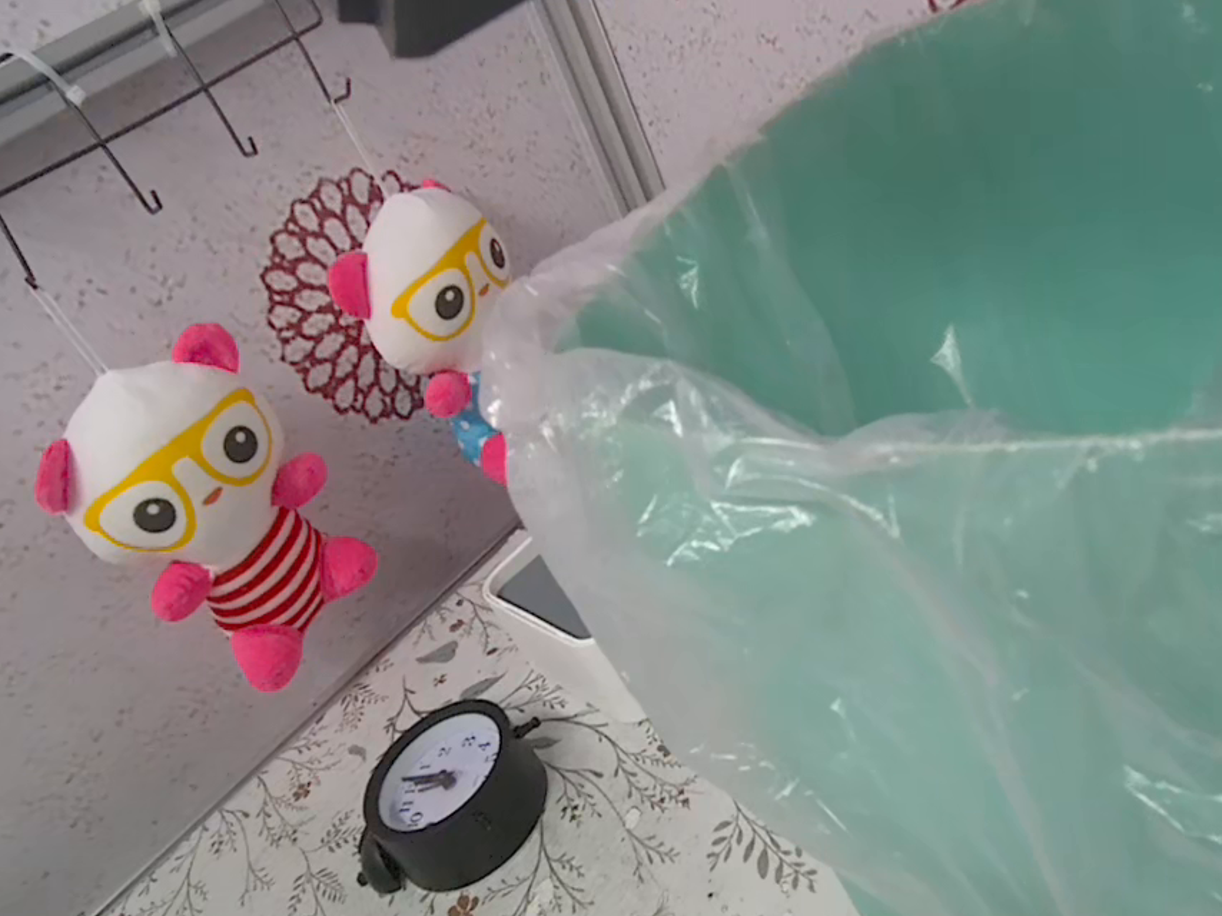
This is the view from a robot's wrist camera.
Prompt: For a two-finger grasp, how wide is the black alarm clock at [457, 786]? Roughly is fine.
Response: 10 cm

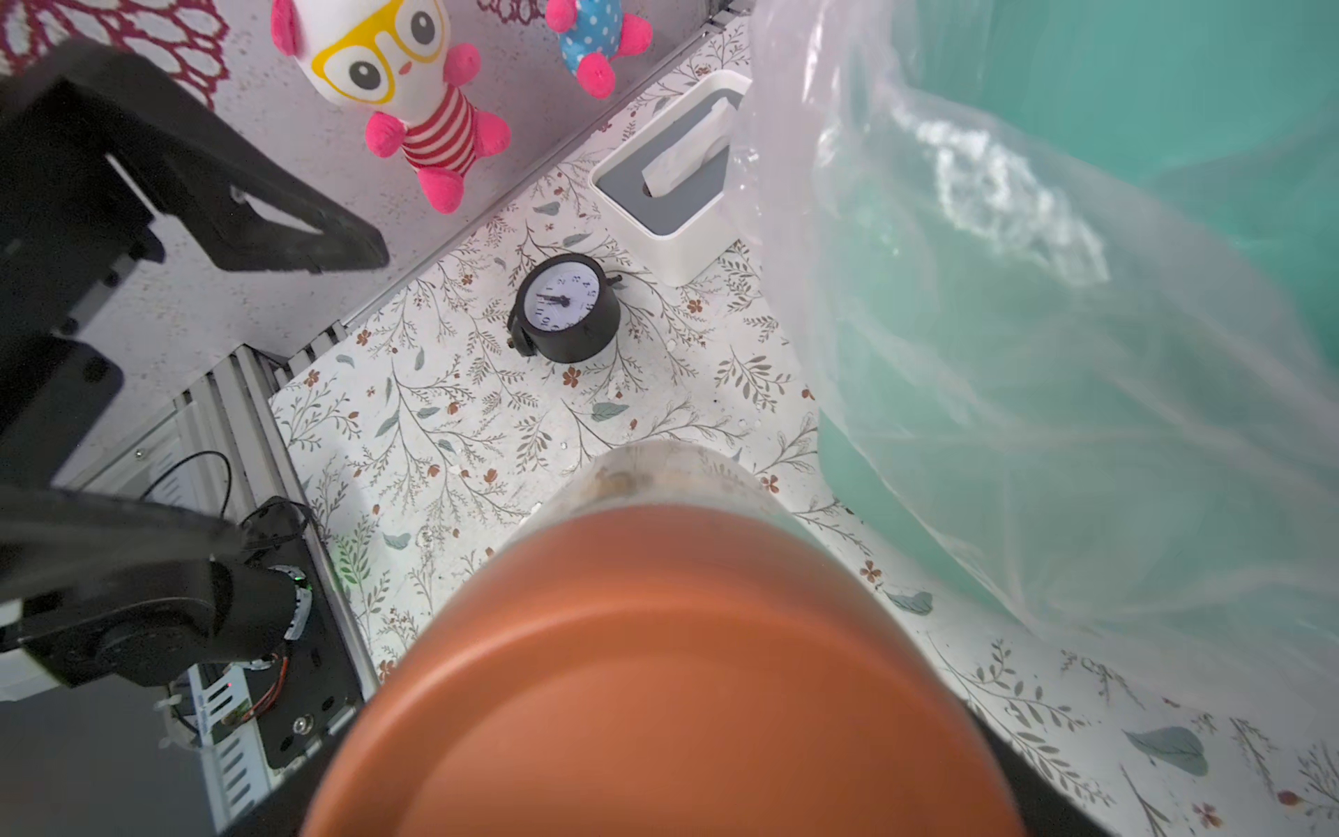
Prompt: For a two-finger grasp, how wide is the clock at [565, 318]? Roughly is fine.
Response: 10 cm

